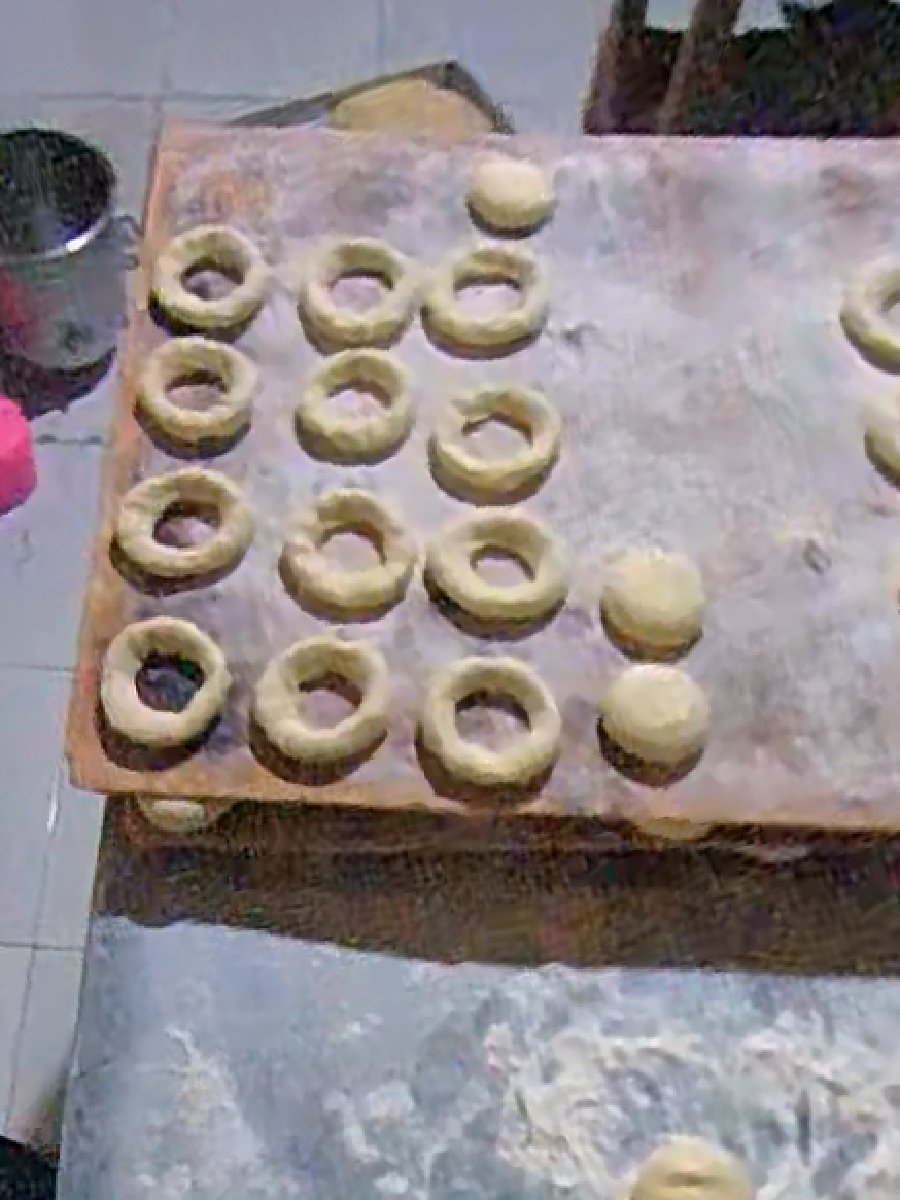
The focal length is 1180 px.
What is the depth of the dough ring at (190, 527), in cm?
56.1
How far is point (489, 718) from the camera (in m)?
0.517
